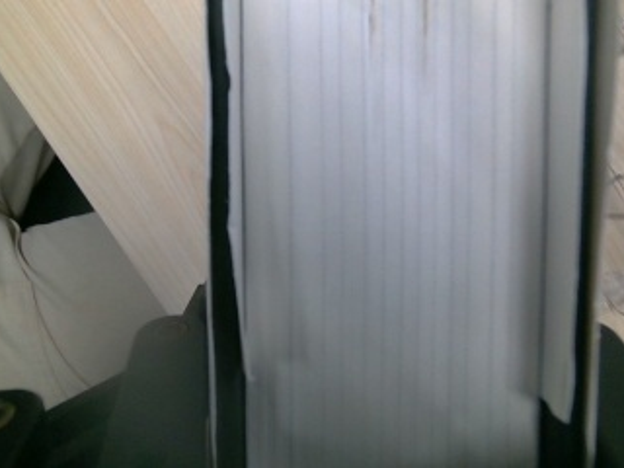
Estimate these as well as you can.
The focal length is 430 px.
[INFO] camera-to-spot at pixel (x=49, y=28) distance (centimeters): 28
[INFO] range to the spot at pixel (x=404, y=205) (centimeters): 6
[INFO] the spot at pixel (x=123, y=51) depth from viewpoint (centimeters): 28
